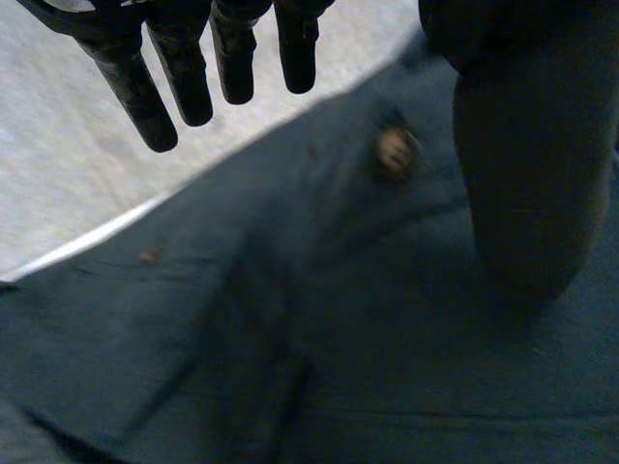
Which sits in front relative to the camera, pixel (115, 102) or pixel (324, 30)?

Pixel (115, 102).

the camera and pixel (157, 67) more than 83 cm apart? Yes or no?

No.

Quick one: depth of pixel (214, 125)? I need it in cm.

71.1 cm.

